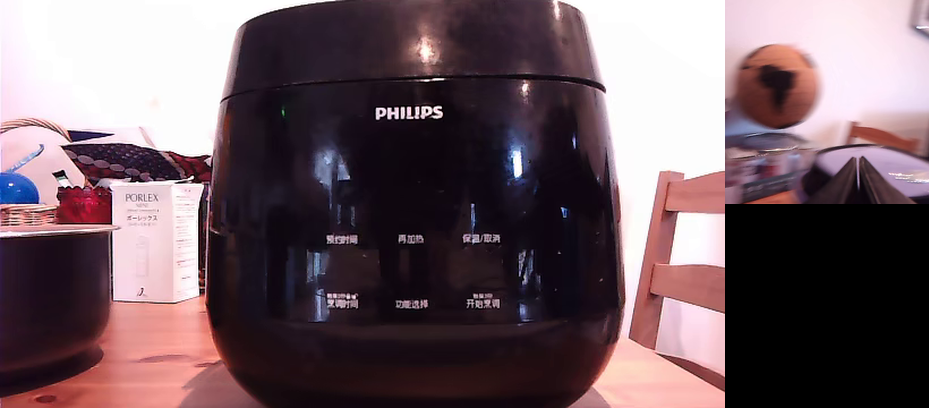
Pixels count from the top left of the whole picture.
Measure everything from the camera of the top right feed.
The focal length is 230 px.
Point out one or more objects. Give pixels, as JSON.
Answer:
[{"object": "closed lid", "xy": [908, 174]}]

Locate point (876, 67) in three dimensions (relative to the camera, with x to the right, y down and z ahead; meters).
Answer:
(0.242, -0.168, 1.125)

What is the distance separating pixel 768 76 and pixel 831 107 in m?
0.45

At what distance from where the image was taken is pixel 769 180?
571 millimetres

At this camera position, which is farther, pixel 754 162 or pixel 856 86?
pixel 856 86

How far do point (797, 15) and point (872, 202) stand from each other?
802 millimetres

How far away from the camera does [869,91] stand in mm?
1125

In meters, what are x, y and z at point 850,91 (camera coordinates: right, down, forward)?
(0.106, -0.048, 1.047)

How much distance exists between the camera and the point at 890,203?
3.12 inches

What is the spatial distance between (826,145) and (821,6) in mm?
550

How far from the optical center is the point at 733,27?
690 millimetres

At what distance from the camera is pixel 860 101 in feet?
3.62

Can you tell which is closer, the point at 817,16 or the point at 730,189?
the point at 730,189

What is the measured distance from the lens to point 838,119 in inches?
40.64

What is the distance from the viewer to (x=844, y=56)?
983 mm

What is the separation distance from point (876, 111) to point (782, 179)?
718 millimetres

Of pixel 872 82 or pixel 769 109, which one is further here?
pixel 872 82

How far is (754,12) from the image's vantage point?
719 mm
